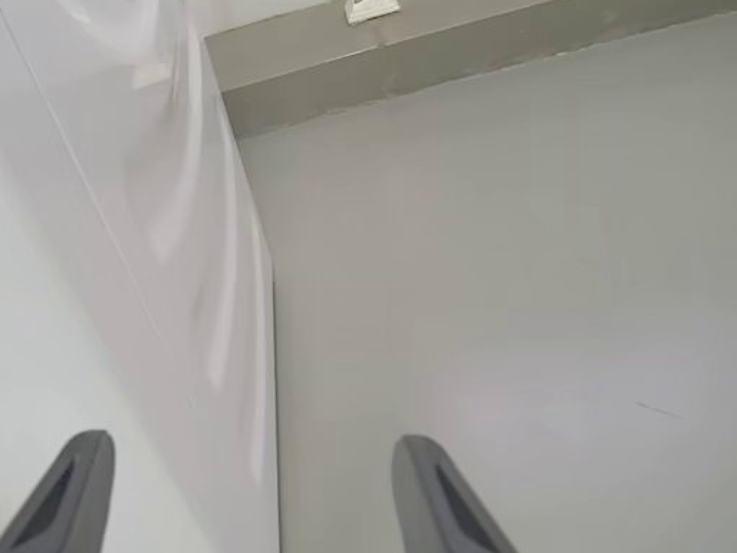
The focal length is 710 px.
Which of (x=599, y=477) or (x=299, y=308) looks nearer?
(x=599, y=477)

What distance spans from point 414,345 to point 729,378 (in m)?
0.225

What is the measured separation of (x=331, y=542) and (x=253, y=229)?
293 mm

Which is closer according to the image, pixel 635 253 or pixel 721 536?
pixel 721 536

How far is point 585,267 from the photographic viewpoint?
0.667 metres

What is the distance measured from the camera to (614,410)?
539 mm

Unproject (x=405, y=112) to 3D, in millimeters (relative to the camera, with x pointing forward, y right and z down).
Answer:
(967, 45, -209)

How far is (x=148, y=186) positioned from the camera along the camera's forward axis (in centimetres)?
34.7

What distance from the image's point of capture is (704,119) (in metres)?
0.812

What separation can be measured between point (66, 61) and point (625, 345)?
0.462 m

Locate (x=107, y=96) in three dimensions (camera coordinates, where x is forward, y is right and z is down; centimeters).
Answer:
(31.0, -11.5, -8.0)

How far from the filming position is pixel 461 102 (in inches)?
37.80

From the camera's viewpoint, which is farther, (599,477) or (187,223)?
(599,477)

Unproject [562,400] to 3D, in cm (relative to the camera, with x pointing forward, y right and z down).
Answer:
(55.4, 14.0, 9.1)

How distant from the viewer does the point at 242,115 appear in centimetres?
99.0

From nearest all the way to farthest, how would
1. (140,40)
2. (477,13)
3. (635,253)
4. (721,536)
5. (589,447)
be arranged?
(140,40) < (721,536) < (589,447) < (635,253) < (477,13)

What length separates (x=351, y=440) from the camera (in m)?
0.557

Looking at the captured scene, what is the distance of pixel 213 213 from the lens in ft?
1.591

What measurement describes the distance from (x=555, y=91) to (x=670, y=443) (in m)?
0.536

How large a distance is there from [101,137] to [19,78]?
0.065m

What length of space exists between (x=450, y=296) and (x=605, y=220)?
0.162 meters

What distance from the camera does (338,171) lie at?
887mm

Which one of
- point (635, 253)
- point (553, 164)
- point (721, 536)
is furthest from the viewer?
point (553, 164)
